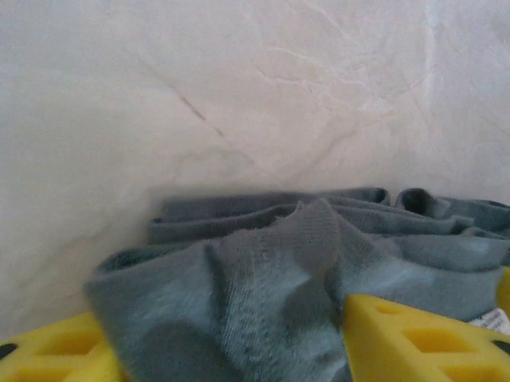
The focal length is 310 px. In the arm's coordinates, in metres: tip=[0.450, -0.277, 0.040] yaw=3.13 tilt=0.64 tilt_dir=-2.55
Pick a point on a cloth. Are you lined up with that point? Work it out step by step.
Cloth: at (233, 296)
Where the gripper would land if it went straight down: (253, 310)
Offset right in the image ≈ -0.015 m
Offset up in the image ≈ 0.014 m
Image right, in the arm's axes = (cos(yaw), sin(yaw)) = (cos(3.13), sin(3.13)) = (-1.000, 0.012)
Image up, in the arm's axes = (-sin(yaw), cos(yaw)) = (-0.012, -1.000)
Move = offset right × image right + offset up × image up = -0.015 × (-1.000, 0.012) + 0.014 × (-0.012, -1.000) = (0.015, -0.014) m
New position = tip + move = (0.450, -0.277) + (0.015, -0.014) = (0.465, -0.291) m
Length of the move = √(0.015² + (-0.014)²) = 0.021 m
Lined up (within 0.02 m)? 0.021 ≥ 0.02, so no
